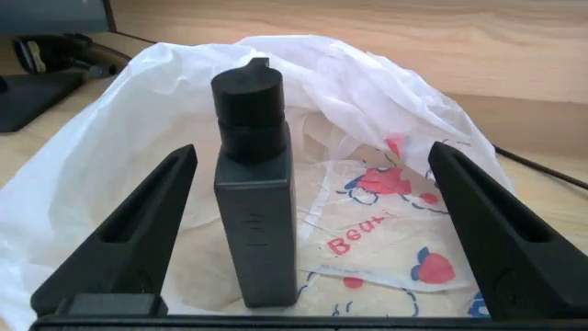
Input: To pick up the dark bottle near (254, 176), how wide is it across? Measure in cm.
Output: 3.4
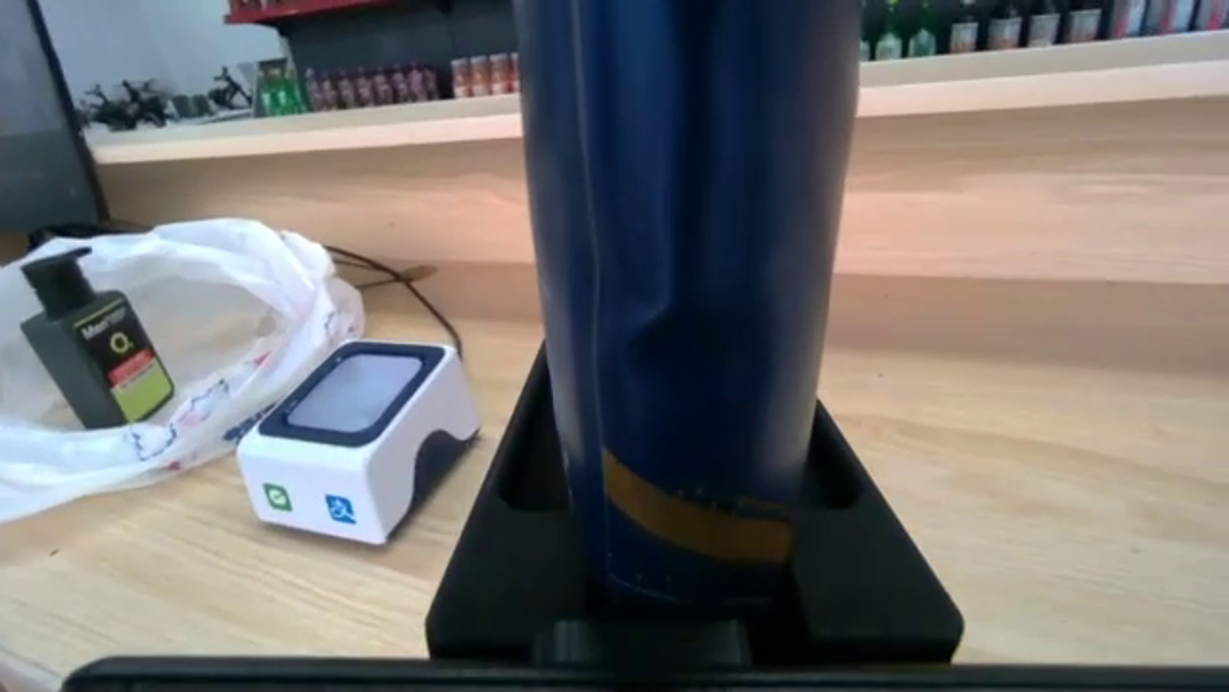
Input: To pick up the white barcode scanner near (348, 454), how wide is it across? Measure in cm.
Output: 13.9
